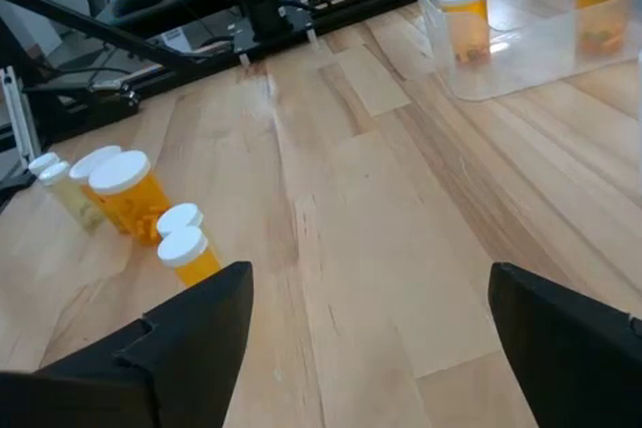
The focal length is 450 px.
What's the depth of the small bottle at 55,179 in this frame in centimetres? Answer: About 38.8 centimeters.
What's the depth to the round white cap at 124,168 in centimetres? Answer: Close to 33.0 centimeters.
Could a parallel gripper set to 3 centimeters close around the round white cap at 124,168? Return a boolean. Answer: False
